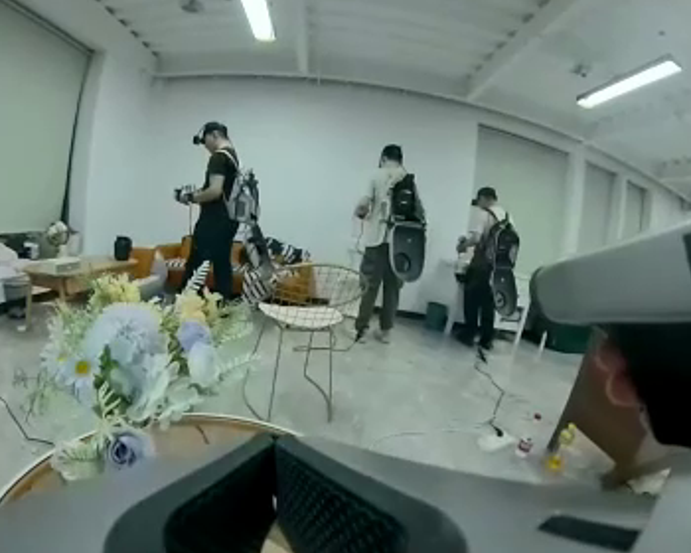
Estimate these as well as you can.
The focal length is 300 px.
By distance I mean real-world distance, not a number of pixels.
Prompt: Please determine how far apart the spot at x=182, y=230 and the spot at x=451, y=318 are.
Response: about 3.29 m

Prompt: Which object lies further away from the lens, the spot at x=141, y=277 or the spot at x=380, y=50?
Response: the spot at x=380, y=50

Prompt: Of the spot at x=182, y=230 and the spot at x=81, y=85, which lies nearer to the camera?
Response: the spot at x=81, y=85

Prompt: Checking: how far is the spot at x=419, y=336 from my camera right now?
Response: about 3.02 m

